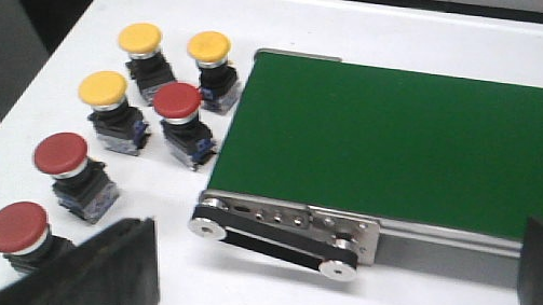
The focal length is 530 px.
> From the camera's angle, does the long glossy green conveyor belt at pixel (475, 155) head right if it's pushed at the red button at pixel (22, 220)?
No.
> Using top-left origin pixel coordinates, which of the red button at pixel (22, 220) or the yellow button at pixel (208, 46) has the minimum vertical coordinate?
The yellow button.
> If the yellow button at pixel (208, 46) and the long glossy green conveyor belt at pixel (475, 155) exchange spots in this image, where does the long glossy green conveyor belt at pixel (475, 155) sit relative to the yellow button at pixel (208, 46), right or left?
Left.
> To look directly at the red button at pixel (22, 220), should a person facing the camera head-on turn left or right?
Right.
